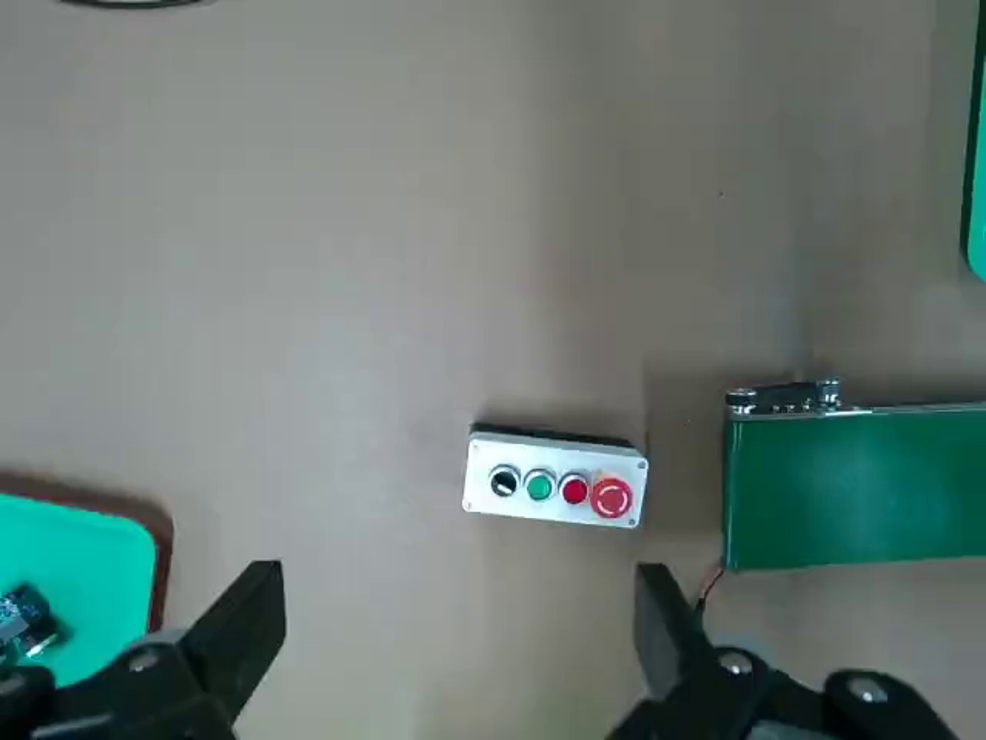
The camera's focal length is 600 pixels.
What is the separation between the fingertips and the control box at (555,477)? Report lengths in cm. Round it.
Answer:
41 cm
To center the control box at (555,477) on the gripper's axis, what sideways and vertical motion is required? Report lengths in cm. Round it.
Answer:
right by 6 cm, then down by 9 cm
